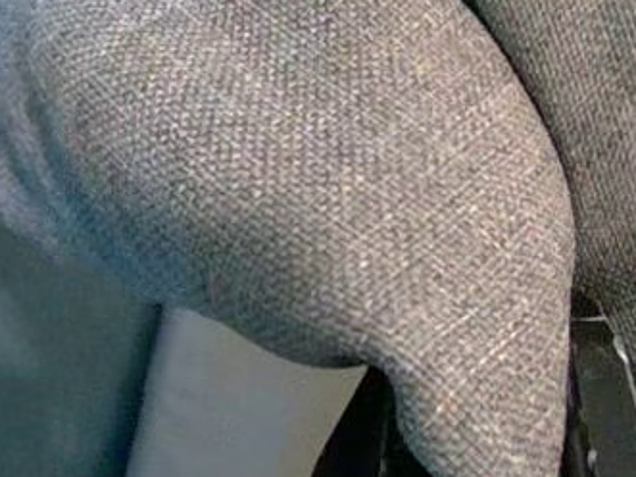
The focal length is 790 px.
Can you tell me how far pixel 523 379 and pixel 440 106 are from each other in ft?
0.091

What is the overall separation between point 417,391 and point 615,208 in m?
0.035

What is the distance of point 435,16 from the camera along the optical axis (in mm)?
81

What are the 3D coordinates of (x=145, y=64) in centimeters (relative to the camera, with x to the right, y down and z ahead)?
(-1.8, -1.8, 8.5)

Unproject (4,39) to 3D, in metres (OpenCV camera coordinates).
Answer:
(-0.040, -0.026, 0.108)

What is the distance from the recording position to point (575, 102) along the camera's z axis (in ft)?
0.278

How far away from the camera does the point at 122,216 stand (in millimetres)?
86

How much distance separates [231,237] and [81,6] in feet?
0.122

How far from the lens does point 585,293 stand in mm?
88

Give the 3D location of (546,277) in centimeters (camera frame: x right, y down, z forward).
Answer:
(2.2, 0.4, 7.2)

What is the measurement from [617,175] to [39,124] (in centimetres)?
6.8

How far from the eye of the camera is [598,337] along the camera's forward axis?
3.01 inches

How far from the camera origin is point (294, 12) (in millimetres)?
82

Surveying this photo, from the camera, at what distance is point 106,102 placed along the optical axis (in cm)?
8.6

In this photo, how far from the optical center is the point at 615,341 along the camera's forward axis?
0.076 m

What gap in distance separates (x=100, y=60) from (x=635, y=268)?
2.49 inches

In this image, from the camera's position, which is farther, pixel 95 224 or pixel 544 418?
pixel 95 224

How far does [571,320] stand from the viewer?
0.262ft

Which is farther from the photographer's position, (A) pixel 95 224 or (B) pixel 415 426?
(A) pixel 95 224
